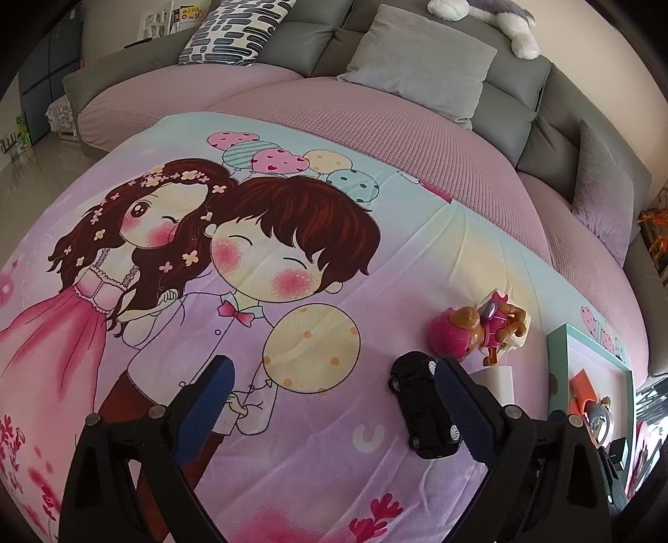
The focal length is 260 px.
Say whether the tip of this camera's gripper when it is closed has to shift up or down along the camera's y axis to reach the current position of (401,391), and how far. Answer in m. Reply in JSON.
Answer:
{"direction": "down", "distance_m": 0.033}

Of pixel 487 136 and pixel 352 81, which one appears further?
pixel 487 136

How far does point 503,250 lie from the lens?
0.269 metres

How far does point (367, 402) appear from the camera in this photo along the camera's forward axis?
15.3 centimetres

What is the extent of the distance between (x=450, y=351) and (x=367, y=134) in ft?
1.184

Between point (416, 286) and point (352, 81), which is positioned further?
point (352, 81)

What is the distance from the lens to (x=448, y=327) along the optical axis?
0.528ft

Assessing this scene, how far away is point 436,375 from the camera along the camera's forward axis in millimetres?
111

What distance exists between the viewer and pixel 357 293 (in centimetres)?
18.9

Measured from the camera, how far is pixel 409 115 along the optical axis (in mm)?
460

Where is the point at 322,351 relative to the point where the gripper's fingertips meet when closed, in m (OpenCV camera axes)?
(-0.007, 0.007, 0.035)

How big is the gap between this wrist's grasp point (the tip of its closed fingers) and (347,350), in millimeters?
40

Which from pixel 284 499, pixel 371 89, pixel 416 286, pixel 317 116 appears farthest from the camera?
pixel 371 89

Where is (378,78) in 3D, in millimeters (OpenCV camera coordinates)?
(125, -565, 515)

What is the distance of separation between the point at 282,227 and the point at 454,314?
5.83 inches

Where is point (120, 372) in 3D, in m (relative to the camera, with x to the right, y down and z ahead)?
(-0.140, 0.056, 0.119)

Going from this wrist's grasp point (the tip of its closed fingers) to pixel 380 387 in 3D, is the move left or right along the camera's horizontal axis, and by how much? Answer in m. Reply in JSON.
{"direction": "right", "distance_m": 0.032}

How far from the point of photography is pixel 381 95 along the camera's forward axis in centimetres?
51.1

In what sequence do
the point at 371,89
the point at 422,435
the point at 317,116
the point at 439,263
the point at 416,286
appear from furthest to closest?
the point at 371,89 → the point at 317,116 → the point at 439,263 → the point at 416,286 → the point at 422,435

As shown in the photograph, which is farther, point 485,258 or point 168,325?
point 485,258

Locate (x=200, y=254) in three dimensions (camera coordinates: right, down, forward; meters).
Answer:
(-0.101, -0.026, 0.178)

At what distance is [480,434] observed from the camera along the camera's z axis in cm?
6.6

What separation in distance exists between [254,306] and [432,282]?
148 millimetres

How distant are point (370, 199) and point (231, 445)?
24.4 cm

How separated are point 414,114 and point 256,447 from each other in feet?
2.140

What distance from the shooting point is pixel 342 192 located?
0.246 meters

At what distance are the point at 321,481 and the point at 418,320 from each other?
134mm
